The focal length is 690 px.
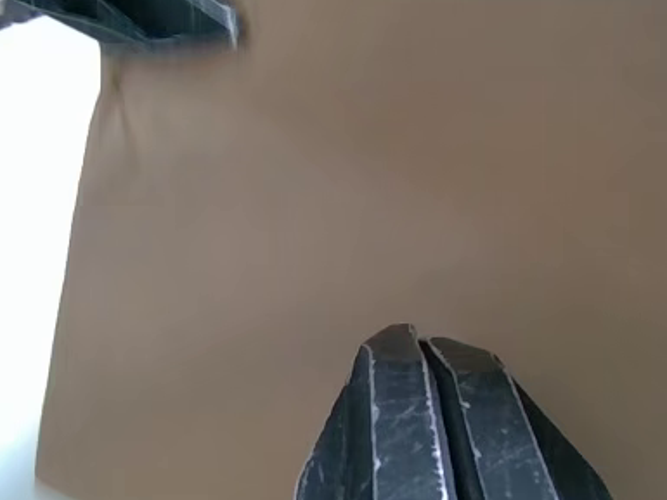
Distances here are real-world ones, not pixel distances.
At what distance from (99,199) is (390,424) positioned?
10.3cm

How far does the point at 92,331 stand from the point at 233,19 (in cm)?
7.2

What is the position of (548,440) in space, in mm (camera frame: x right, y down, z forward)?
(22, 19, 67)

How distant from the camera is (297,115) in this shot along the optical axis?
0.385 feet

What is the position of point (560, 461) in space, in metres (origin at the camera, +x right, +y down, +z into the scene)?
(0.022, 0.021, 0.065)

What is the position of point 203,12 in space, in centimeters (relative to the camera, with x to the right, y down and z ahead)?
(-2.4, -4.4, 13.0)

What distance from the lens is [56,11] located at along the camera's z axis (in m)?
0.140

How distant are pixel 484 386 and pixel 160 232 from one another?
0.261 ft

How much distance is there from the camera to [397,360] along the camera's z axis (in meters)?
0.076

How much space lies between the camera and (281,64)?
0.391 feet

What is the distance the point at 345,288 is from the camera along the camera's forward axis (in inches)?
4.34

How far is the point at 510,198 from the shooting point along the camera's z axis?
0.095 meters

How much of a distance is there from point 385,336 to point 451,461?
22 millimetres

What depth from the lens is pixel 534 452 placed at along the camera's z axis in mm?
65

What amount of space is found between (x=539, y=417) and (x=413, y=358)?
1.5 cm

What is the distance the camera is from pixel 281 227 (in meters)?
0.118

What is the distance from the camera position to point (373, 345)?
0.080 m
